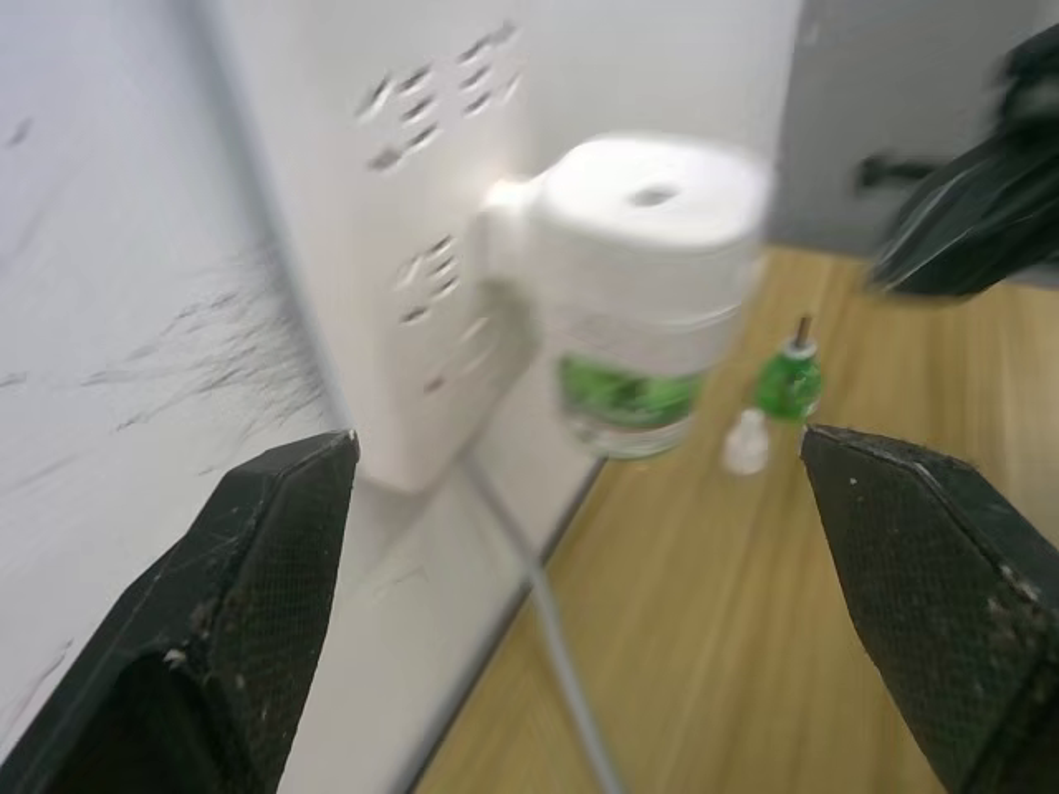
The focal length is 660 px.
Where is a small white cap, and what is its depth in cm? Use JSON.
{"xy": [747, 444], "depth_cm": 41.9}
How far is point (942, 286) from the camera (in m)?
0.155
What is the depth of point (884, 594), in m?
0.079
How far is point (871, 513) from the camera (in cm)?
8.3
